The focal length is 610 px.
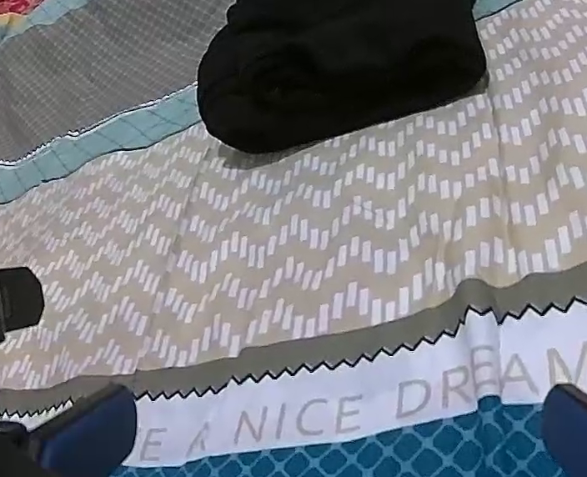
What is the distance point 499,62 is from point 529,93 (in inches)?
2.02

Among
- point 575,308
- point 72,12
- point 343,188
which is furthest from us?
point 72,12

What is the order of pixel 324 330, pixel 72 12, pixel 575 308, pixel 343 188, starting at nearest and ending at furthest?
pixel 575 308, pixel 324 330, pixel 343 188, pixel 72 12

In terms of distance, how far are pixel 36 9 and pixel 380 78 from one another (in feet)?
2.21

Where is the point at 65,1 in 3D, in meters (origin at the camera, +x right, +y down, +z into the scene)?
(-0.329, -0.337, 0.807)

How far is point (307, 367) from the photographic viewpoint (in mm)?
277

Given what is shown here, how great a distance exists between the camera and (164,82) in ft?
2.13

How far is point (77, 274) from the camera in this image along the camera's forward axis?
441 mm

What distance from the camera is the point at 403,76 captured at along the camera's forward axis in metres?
0.37

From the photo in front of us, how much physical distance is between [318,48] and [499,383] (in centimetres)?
24.5

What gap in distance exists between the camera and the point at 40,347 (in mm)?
390

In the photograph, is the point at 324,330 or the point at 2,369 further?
the point at 2,369

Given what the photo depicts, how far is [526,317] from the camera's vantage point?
0.23 metres

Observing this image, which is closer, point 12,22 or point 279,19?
point 279,19

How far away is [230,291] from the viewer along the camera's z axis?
0.35 metres

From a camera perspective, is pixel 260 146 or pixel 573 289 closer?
pixel 573 289

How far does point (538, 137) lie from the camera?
1.024ft

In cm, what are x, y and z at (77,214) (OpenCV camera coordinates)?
(-18.4, -2.0, 51.0)

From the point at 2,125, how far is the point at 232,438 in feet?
2.16

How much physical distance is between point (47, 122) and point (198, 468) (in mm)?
580

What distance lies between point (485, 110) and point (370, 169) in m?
0.08

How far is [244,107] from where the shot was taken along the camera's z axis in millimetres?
419

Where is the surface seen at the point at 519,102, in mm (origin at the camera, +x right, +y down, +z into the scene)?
(131, -79, 342)
